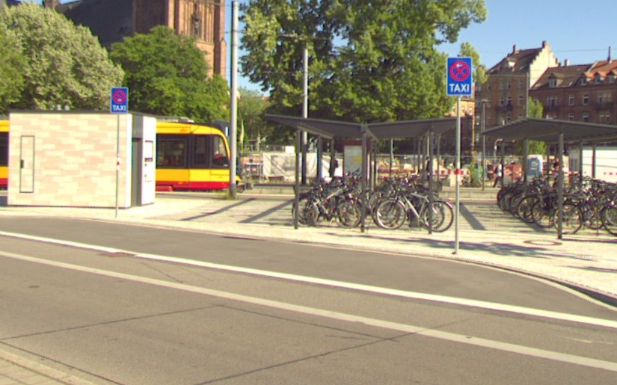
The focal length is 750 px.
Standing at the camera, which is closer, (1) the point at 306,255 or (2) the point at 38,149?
(1) the point at 306,255

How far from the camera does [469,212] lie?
23.4 m

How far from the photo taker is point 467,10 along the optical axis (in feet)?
197

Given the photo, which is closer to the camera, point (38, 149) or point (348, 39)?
point (38, 149)

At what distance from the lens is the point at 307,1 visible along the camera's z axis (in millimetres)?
68067

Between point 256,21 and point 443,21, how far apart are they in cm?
1519

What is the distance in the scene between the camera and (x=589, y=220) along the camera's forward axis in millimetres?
17117

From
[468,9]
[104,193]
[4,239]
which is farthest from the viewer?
[468,9]

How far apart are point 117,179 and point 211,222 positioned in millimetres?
4581

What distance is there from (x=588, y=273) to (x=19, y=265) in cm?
813

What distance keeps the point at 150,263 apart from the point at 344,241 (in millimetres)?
4367

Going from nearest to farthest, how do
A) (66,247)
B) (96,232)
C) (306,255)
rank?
(306,255), (66,247), (96,232)

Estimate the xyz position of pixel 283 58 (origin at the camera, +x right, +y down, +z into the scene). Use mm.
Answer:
(-2002, -10630, 60278)

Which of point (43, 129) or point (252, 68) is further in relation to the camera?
point (252, 68)

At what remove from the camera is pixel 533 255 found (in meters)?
13.3

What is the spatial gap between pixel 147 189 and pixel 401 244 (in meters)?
12.0

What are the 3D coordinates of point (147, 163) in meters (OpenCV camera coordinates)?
(-5.18, -0.92, 24.08)

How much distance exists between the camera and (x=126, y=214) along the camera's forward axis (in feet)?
70.8

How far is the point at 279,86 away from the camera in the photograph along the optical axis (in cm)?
6032

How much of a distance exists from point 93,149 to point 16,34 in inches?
2109

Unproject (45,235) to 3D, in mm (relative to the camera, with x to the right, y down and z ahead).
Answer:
(-5362, 857, 15405)

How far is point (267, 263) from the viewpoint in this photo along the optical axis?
38.1 feet

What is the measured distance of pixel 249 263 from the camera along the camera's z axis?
11.6 m
